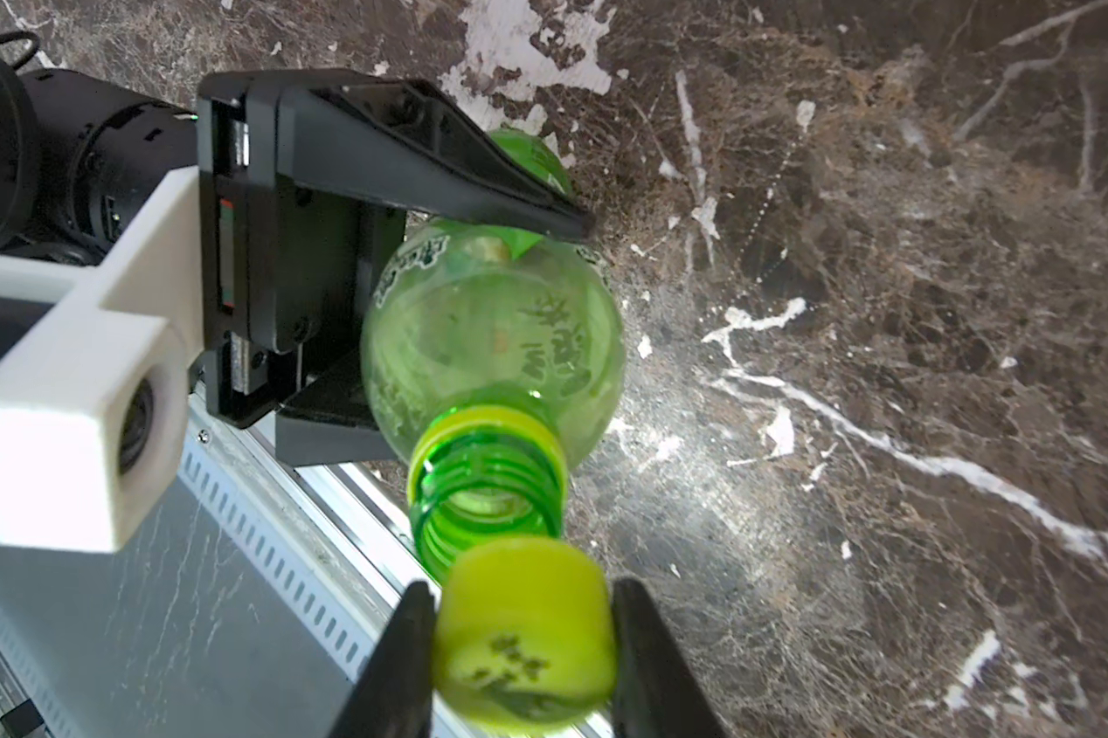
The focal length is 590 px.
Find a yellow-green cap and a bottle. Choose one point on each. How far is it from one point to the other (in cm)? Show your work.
Yellow-green cap: at (522, 650), depth ≈ 8.0 cm
Bottle: at (495, 337), depth ≈ 13.2 cm
Difference in the image plane ≈ 3.6 cm
Depth difference = 13.2 - 8.0 = 5.2 cm
Total distance = √(difference in the image plane² + depth difference²) = √(3.6² + 5.2²) = 6.3 cm
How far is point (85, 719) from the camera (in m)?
0.57
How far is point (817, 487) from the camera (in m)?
0.27
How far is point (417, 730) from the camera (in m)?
0.07
